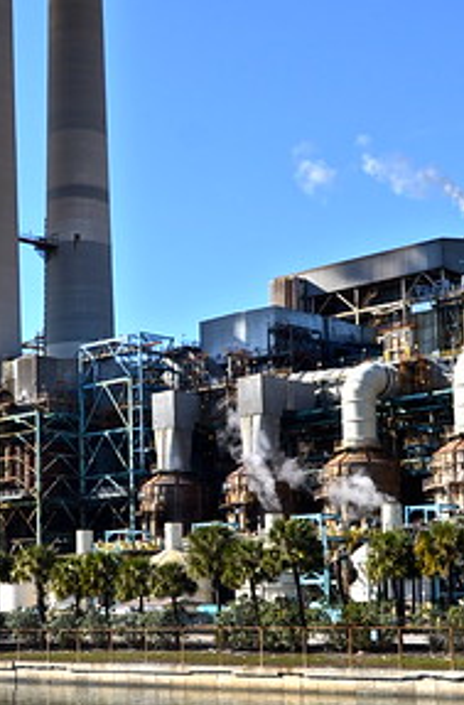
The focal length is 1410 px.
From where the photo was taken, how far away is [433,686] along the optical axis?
2315 inches

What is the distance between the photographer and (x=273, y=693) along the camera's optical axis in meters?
64.0

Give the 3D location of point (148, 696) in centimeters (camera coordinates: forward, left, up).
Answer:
(6768, 407, -1687)

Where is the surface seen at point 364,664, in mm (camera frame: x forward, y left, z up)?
(63574, -6052, -14282)

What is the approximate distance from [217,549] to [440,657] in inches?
768

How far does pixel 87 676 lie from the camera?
247 feet

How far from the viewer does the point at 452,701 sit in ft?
187

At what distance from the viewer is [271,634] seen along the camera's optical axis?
72.5m

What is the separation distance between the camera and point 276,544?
256ft

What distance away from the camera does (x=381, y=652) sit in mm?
68112

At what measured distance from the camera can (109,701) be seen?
218 feet

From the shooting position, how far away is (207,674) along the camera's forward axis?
2706 inches

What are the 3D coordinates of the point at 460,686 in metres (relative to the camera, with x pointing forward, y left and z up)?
(58.06, -9.50, -13.95)
